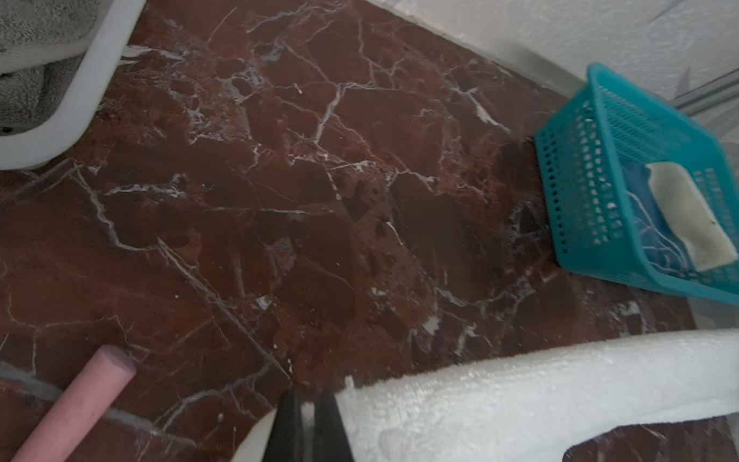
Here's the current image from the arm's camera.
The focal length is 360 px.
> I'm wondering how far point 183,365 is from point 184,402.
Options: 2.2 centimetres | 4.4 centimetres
2.2 centimetres
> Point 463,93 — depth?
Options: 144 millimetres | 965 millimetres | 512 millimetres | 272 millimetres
512 millimetres
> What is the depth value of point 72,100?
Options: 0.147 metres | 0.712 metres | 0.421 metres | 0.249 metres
0.147 metres
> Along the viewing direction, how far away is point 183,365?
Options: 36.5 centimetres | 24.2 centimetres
24.2 centimetres
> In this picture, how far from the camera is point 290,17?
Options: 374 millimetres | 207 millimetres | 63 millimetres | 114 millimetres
374 millimetres
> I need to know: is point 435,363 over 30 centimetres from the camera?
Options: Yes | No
Yes
